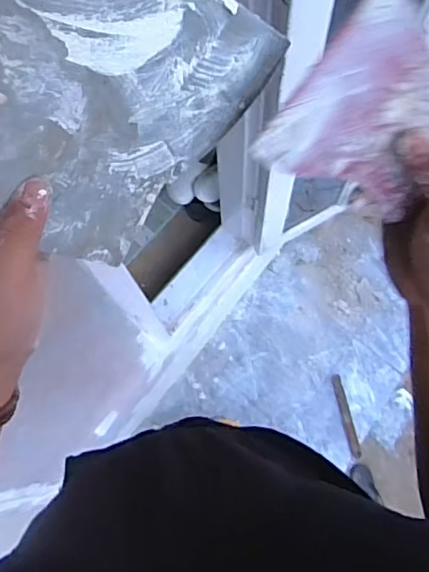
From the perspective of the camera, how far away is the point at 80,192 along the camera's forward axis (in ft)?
1.02

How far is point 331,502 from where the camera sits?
48.3 cm

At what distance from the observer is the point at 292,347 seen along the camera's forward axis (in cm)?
205.4

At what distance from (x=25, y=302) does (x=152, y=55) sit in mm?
155

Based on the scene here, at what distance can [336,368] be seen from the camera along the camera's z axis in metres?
2.00

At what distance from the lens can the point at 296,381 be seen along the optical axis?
2.02 metres

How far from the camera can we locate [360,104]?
0.30 meters

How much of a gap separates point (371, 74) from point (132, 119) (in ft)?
0.47

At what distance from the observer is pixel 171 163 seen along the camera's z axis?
336 mm

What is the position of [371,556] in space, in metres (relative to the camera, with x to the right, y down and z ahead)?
(0.116, 0.183, 0.464)

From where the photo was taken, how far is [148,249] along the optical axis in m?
1.79

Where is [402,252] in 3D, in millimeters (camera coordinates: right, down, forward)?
(118, -25, 341)

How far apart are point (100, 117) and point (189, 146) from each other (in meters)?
0.07

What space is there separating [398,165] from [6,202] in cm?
22.8

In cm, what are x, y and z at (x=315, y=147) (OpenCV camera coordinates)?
(6.1, -8.5, 31.0)

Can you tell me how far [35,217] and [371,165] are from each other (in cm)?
19.8

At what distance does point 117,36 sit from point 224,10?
69mm

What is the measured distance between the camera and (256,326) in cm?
205.5
